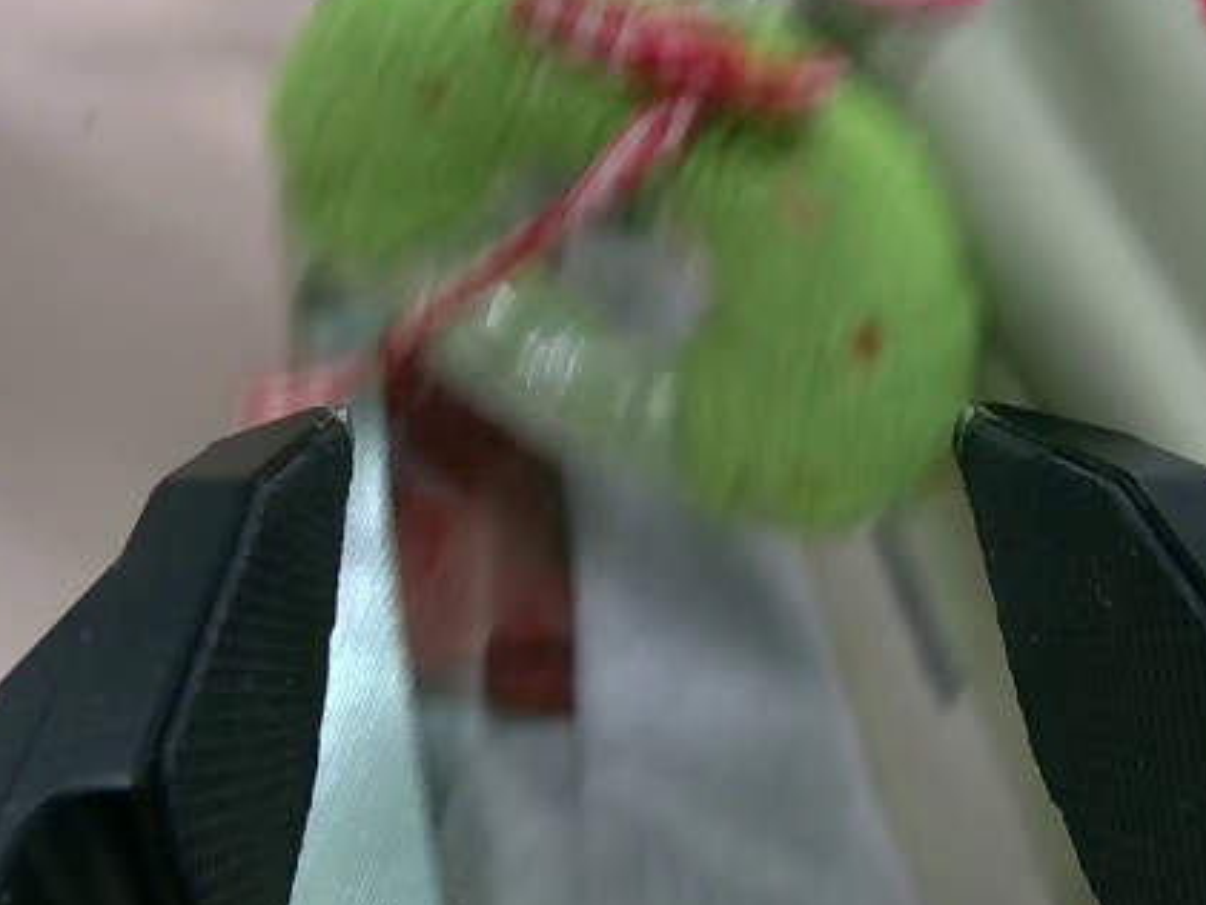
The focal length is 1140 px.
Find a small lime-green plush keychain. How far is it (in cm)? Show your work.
Location: (482, 70)
Edge pixels: (293, 54), (973, 365)
Apparent span = √((973 − 293)² + (365 − 54)²) = 748 px
Actual span ≈ 7.3 cm
Depth = focal length × actual span / apparent span = 1140 × 7.3 / 748 = 11.1 cm
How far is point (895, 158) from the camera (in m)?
0.102
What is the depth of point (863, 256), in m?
0.099
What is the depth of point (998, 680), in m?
0.102
